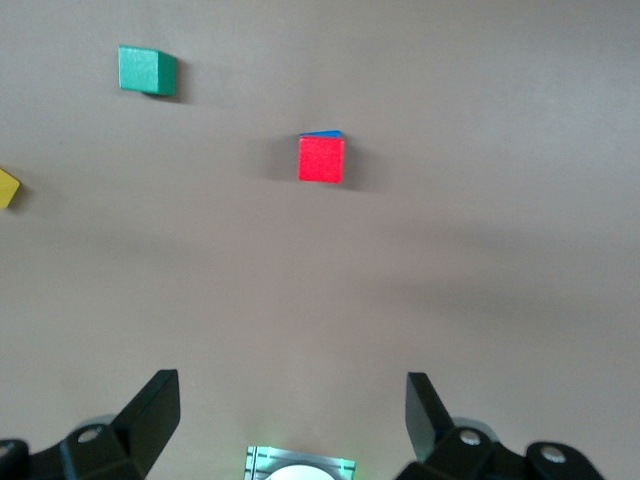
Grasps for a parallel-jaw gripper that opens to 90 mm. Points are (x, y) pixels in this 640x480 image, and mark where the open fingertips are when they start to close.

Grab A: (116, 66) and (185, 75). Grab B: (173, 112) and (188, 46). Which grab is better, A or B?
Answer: A

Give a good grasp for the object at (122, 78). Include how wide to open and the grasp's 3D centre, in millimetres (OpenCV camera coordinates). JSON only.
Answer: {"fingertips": [[117, 59], [184, 84]], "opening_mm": 90, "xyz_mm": [-218, -216, 489]}

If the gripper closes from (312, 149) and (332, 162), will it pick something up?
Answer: No

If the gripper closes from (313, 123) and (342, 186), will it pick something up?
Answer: Yes

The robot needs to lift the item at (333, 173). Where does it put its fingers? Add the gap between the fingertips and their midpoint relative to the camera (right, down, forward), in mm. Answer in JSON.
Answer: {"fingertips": [[292, 155], [351, 159]], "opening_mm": 71, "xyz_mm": [-1, -101, 465]}

